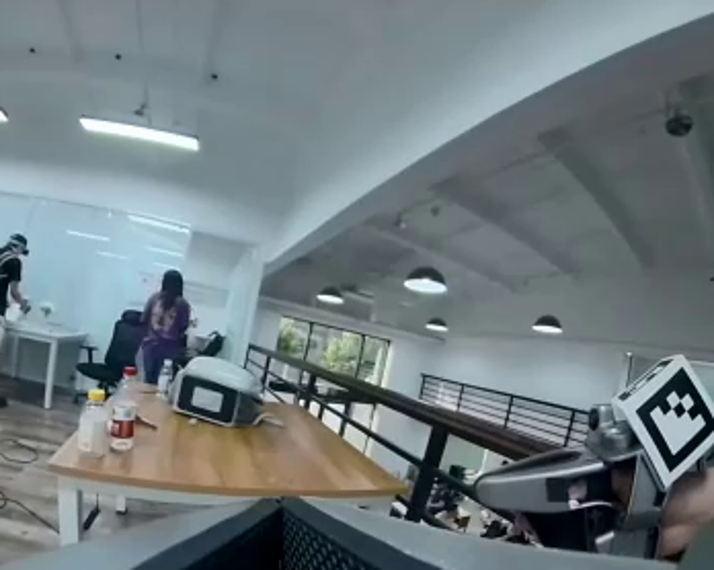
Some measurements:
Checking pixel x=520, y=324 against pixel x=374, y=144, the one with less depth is pixel x=374, y=144.
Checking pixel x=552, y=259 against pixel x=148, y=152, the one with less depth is pixel x=148, y=152.
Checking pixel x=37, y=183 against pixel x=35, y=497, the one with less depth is pixel x=35, y=497.
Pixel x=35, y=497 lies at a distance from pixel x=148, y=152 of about 13.6 ft.
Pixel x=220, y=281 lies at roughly 16.3 ft from the camera.
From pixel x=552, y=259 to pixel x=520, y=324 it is 5.6 ft.
